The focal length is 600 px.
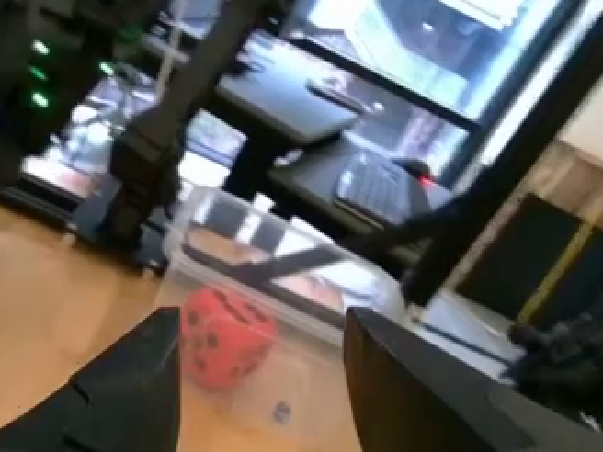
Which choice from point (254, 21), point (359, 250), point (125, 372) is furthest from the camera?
point (359, 250)

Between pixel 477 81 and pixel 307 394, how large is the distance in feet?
11.543

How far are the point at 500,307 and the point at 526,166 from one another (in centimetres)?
343.4

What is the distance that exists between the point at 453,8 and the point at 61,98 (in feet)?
11.421

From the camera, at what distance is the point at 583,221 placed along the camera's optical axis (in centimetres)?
372.8

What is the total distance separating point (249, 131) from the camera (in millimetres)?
1150

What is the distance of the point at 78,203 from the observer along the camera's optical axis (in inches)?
30.03

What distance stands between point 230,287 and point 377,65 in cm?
339.1

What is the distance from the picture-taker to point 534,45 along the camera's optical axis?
12.208ft

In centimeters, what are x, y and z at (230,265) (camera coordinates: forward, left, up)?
(72.2, 8.8, -4.8)

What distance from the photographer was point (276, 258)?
738 millimetres

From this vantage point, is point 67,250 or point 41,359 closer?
point 41,359

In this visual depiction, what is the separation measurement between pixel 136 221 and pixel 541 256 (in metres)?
3.502

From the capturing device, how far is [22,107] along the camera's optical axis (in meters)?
0.468

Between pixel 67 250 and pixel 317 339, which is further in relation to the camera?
pixel 67 250

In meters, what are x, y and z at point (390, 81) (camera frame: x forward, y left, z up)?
(3.713, -0.514, 0.866)

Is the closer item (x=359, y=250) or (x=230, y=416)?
(x=230, y=416)

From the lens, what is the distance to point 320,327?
54.9 centimetres

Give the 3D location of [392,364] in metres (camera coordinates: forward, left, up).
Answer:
(0.086, -0.012, -0.019)

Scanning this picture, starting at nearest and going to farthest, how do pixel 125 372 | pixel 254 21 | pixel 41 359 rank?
pixel 125 372
pixel 41 359
pixel 254 21

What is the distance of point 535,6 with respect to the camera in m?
3.624

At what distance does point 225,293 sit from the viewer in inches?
20.79

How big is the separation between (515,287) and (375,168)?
273.7cm
